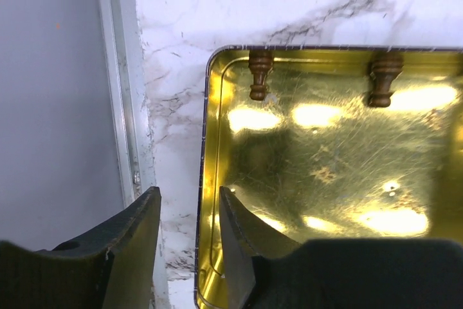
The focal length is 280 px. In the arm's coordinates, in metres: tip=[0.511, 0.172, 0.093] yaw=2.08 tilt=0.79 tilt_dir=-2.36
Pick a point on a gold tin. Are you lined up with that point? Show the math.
Gold tin: at (343, 168)
Spot straight below the gripper: (209, 176)
Error right in the picture ≈ 0.090 m
Error up in the picture ≈ 0.006 m
Picture right, in the arm's axes = (cos(yaw), sin(yaw)) = (cos(2.08), sin(2.08)) = (-0.487, 0.873)
Picture up, in the arm's axes = (-sin(yaw), cos(yaw)) = (-0.873, -0.487)
Move = error right × picture right + error up × picture up = 0.090 × (-0.487, 0.873) + 0.006 × (-0.873, -0.487) = (-0.049, 0.076) m
Target = tip + move = (0.511, 0.172) + (-0.049, 0.076) = (0.462, 0.248) m
Length of the move = √((-0.049)² + 0.076²) = 0.090 m
Lined up (within 0.02 m)? 0.090 ≥ 0.02, so no
